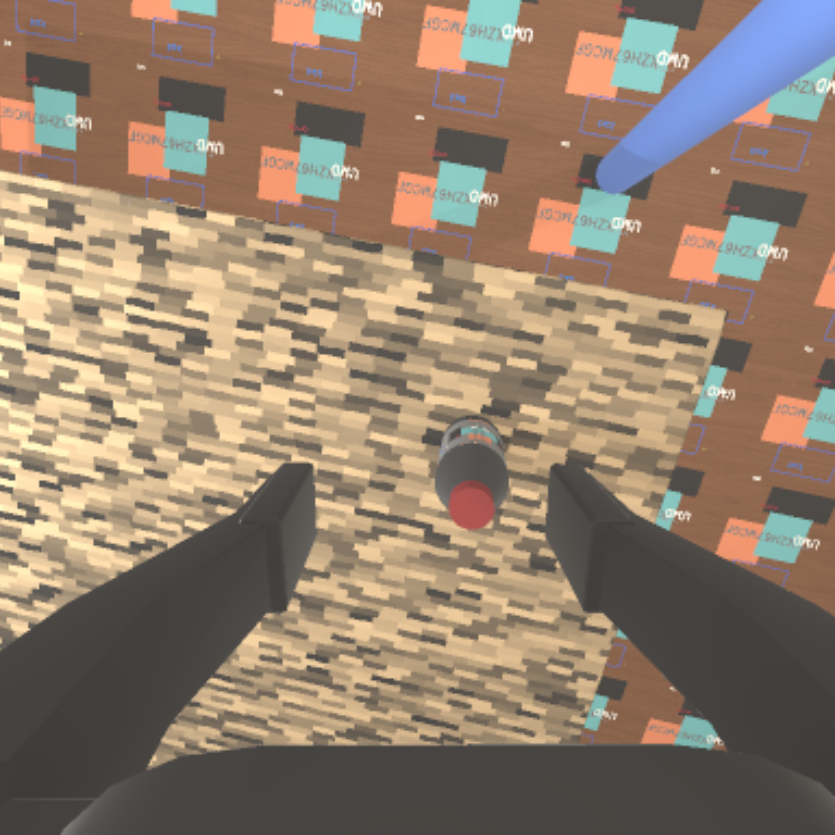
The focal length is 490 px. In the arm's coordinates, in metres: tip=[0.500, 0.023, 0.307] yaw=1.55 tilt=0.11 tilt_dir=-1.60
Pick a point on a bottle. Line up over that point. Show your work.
Bottle: at (472, 472)
Where the gripper would land: (459, 355)
Gap right in the image ≈ 0.013 m
Gap up in the image ≈ -0.065 m
Image right, in the arm's axes = (cos(yaw), sin(yaw)) = (cos(1.55), sin(1.55)) = (0.021, 1.000)
Image up, in the arm's axes = (-sin(yaw), cos(yaw)) = (-1.000, 0.021)
Move = gap right × image right + gap up × image up = 0.013 × (0.021, 1.000) + (-0.065) × (-1.000, 0.021) = (0.065, 0.012) m
New position = tip + move = (0.500, 0.023) + (0.065, 0.012) = (0.565, 0.035) m
Length of the move = √(0.065² + 0.012²) = 0.066 m
Already lined up (within 0.02 m)? 0.066 ≥ 0.02, so no
